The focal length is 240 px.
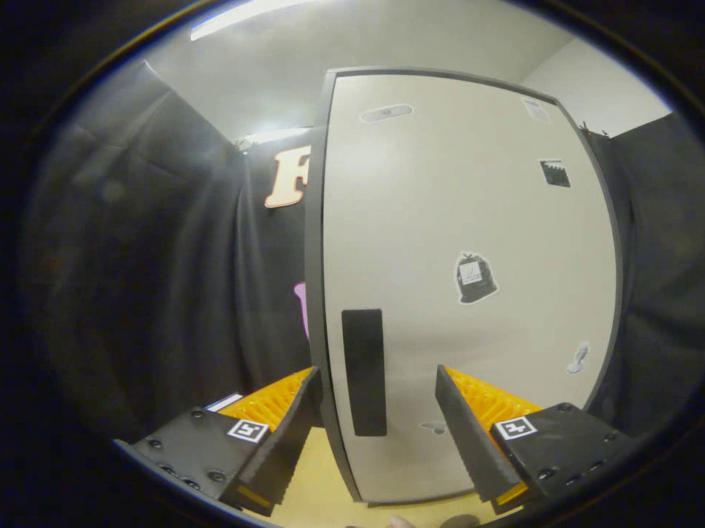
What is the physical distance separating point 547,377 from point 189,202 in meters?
1.006

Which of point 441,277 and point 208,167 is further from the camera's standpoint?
point 208,167

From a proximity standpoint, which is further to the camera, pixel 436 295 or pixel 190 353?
pixel 190 353

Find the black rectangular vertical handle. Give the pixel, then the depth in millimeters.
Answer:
(364,372), 194 millimeters

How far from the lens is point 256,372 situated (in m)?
0.761

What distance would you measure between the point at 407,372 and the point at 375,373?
2.8cm

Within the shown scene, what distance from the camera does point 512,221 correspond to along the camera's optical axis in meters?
0.186

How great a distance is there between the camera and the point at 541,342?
170mm

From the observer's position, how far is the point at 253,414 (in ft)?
0.268

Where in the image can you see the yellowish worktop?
(320, 484)

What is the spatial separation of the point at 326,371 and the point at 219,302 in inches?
28.74

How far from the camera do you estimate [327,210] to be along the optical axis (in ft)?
0.703

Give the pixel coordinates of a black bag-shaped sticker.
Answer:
(476, 279)

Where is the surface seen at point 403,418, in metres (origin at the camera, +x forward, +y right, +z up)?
(0.184, 0.044, -0.172)

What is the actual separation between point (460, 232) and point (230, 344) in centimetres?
86.7

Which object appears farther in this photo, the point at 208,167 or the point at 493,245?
the point at 208,167

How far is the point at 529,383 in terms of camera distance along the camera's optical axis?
0.548ft

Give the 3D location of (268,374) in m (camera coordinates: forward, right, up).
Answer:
(0.756, -0.322, -0.452)

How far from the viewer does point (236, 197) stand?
87.2 centimetres

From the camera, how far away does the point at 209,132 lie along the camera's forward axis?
683 mm
